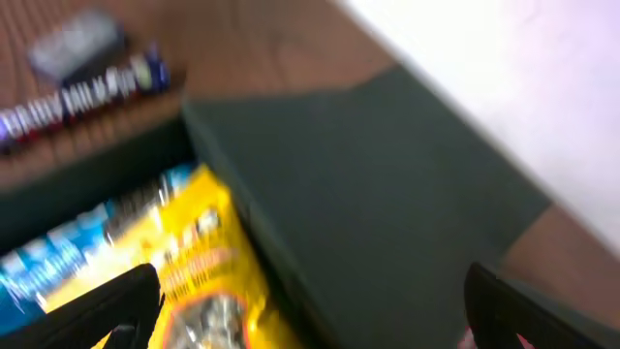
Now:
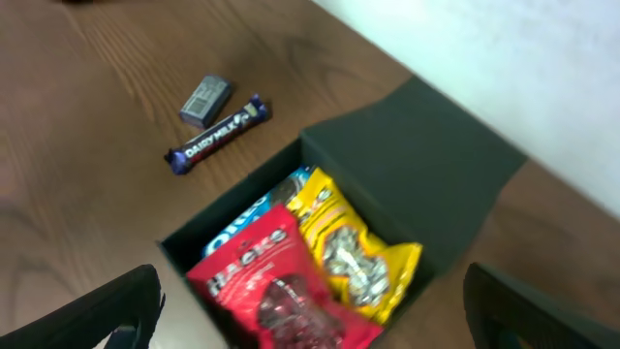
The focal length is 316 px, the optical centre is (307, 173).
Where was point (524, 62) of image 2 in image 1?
[566, 57]
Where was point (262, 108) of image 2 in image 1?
[162, 73]
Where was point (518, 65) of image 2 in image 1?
[555, 61]
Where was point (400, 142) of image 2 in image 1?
[364, 151]
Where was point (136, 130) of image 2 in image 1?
out of view
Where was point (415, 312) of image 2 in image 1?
out of view
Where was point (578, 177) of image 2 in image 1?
out of view
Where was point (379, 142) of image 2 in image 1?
[329, 144]
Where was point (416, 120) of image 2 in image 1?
[394, 124]
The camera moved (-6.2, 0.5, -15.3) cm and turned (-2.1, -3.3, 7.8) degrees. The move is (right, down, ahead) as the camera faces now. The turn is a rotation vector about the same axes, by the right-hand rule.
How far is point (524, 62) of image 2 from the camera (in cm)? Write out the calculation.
Same point in image 1: (566, 57)
Lens distortion: small
Without the rotation = (566, 57) rotated by (2.1, 3.3, -7.8) degrees = (582, 0)
Parallax in y = 0 - 62 = -62 px
Pixels from centre = 0 - 173 = -173 px
Depth = (focal length · move down - pixels from centre · move ahead) / parallax = (316 · 0.5 - (-173) · (-15.3)) / (-62) = (158 - 2646.9) / (-62) = -2488.9 / (-62) = 40.1 cm
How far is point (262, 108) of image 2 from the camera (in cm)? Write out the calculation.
Same point in image 1: (162, 73)
Lens distortion: small
Without the rotation = (162, 73) rotated by (2.1, 3.3, -7.8) degrees = (169, 82)
Parallax in x = 169 - 262 = -93 px
Pixels from centre = 169 - 307 = -138 px
Depth = (focal length · move right - pixels from centre · move ahead) / parallax = (316 · (-6.2) - (-138) · (-15.3)) / (-93) = (-1959.2 - 2111.4) / (-93) = -4070.6 / (-93) = 43.8 cm
